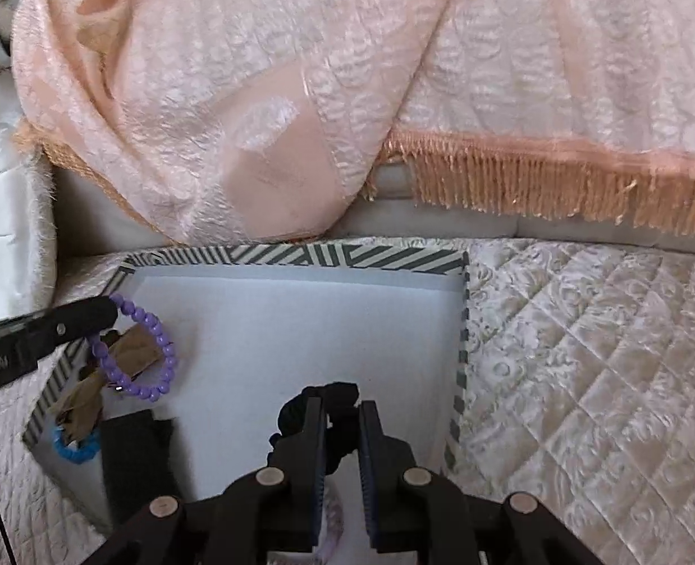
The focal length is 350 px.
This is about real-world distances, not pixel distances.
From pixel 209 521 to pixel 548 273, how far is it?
246mm

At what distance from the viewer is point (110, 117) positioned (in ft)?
0.871

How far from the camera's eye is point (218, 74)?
222 millimetres

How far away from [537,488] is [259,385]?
0.175 metres

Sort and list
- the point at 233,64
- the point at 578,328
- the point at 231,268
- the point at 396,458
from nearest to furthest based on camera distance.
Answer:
the point at 396,458
the point at 578,328
the point at 233,64
the point at 231,268

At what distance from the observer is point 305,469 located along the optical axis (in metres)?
0.080

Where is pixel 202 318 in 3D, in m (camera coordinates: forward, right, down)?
(0.264, -0.119, 0.028)

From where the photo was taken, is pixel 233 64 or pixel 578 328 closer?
pixel 578 328

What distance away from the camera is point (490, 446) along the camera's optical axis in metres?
0.152

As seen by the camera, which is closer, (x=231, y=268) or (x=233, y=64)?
(x=233, y=64)

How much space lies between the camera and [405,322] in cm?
21.5

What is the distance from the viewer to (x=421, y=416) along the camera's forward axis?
17.0 cm

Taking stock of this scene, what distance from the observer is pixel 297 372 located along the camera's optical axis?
0.208 m

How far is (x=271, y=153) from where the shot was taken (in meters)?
0.230

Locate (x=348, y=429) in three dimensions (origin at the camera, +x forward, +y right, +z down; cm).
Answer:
(11.5, 0.1, 5.2)

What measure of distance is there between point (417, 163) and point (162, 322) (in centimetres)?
24.7

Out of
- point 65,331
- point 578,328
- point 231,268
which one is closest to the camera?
point 65,331

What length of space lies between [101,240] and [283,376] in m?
0.467

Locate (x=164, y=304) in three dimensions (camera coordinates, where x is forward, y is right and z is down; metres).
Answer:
(0.291, -0.172, 0.017)

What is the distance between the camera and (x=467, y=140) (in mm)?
192

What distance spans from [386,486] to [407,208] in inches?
8.28

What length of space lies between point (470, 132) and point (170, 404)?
271 millimetres

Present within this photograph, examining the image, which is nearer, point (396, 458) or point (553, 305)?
point (396, 458)
